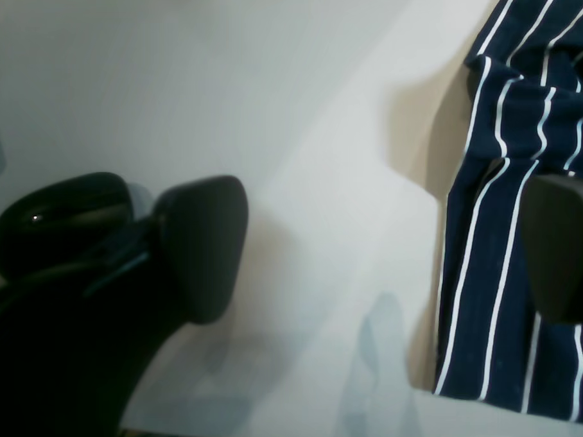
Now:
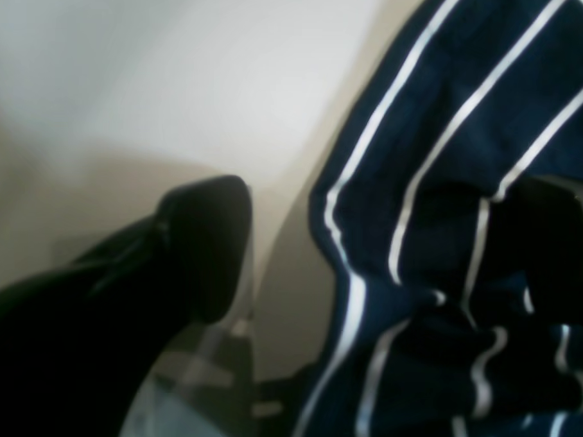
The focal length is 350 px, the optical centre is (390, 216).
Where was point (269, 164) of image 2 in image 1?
[445, 61]
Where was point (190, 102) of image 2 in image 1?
[412, 44]
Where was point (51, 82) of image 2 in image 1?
[361, 46]
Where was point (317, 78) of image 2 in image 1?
[461, 27]
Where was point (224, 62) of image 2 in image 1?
[424, 29]
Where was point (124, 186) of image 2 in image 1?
[389, 77]
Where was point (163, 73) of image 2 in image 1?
[401, 36]
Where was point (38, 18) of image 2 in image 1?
[355, 27]
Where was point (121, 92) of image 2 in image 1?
[386, 45]
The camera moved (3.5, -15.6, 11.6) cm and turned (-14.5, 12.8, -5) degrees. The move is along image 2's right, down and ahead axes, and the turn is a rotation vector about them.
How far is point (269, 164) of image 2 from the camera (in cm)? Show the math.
In image 1: (445, 61)
Lens distortion: small
Corrected for the turn = (445, 61) rotated by (14.5, -12.8, 5) degrees = (388, -55)
Disparity in y = -55 - 164 = -219 px
Pixels from centre = -55 - 216 = -271 px
Depth = (focal length * move down - pixels from centre * move ahead) / disparity = (350 * (-15.6) - (-271) * 11.6) / (-219) = (-5460 - (-3143.6)) / (-219) = -2316.4 / (-219) = 10.6 cm
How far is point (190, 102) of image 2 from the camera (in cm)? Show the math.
In image 1: (412, 44)
Lens distortion: small
Corrected for the turn = (412, 44) rotated by (14.5, -12.8, 5) degrees = (352, -87)
Disparity in y = -87 - 102 = -189 px
Pixels from centre = -87 - 216 = -303 px
Depth = (focal length * move down - pixels from centre * move ahead) / disparity = (350 * (-15.6) - (-303) * 11.6) / (-189) = (-5460 - (-3514.8)) / (-189) = -1945.2 / (-189) = 10.3 cm
